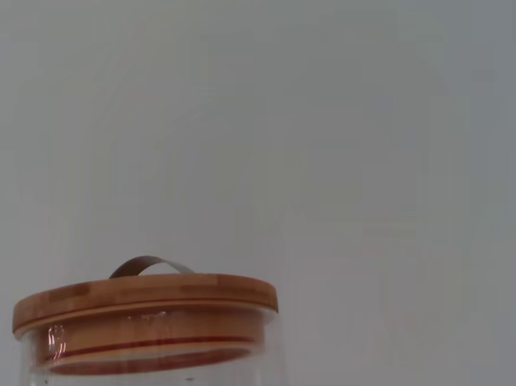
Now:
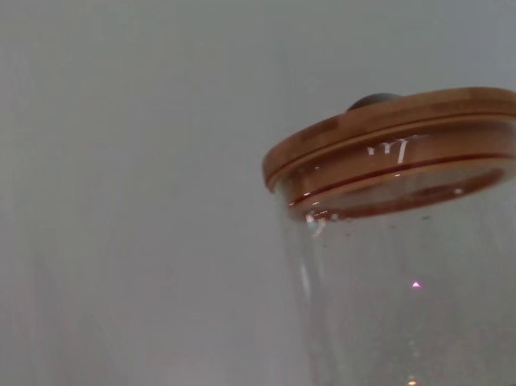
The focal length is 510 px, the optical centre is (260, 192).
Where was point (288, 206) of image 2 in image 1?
[31, 362]
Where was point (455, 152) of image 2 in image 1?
[198, 333]
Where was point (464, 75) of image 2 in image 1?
[248, 242]
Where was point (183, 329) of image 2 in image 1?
out of view
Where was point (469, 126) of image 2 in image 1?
[214, 310]
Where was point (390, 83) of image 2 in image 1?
[185, 236]
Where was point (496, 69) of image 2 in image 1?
[274, 243]
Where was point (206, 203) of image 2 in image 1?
out of view
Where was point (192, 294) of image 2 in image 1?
out of view
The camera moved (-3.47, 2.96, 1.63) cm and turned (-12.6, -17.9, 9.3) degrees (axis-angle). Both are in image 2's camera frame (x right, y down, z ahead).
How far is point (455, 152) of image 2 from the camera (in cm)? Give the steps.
Match in image 1: (198, 333)
Lens distortion: small
Without the rotation = (198, 333) rotated by (12.6, 17.9, -9.3) degrees = (372, 213)
Shift in x = 372 - 455 = -83 px
Pixels from centre = 372 - 260 = 112 px
Depth = (focal length × move right - pixels from centre × move ahead) / shift = (510 × (-3.47) - 112 × 1.63) / (-83) = (-1769.7 - 182.56) / (-83) = -1952.26 / (-83) = 23.5 cm
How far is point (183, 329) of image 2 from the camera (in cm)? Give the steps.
Match in image 1: out of view, so can't triangulate
Depth by eye ≈ 46.3 cm
